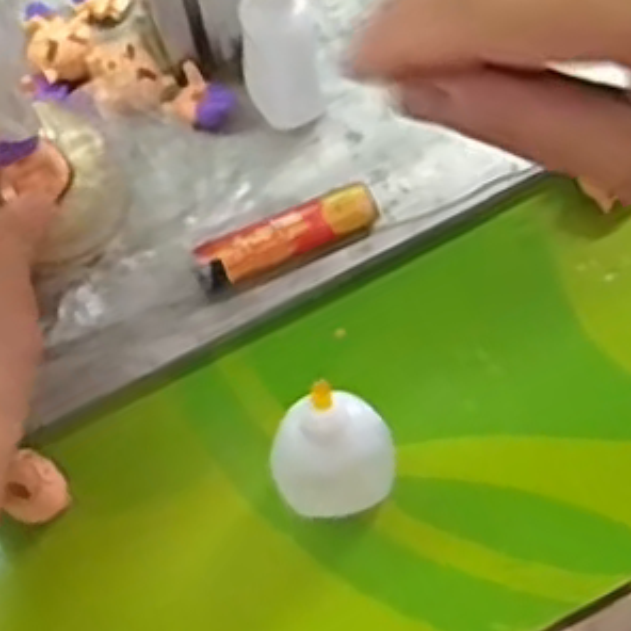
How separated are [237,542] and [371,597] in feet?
0.191

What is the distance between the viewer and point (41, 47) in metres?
0.534

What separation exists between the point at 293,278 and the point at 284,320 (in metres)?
0.019

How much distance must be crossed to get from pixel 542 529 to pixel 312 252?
14.8 cm

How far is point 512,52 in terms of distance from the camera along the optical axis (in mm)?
252

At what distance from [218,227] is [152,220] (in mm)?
33

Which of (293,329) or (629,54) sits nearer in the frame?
(629,54)

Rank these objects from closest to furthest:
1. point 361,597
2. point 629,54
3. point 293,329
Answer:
point 629,54
point 361,597
point 293,329

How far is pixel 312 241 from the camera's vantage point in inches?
19.73

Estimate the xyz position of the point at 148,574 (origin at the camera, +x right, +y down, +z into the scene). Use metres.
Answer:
(-0.066, 0.102, 0.466)

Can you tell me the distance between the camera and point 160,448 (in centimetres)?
48.5

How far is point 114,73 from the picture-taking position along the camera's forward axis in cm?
52.4

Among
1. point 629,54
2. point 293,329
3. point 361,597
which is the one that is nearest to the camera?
point 629,54

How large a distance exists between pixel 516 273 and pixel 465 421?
67mm

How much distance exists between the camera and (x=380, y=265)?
1.669 feet

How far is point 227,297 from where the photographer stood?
50.4 centimetres

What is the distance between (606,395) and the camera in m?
0.483

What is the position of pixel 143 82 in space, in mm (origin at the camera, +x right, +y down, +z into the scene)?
(-73, -99, 523)

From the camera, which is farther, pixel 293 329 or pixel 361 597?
pixel 293 329

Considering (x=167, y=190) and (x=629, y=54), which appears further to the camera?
(x=167, y=190)

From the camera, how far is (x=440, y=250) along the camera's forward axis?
510 mm

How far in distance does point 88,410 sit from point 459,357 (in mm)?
153

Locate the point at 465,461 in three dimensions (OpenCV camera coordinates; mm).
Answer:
(60, 58, 477)
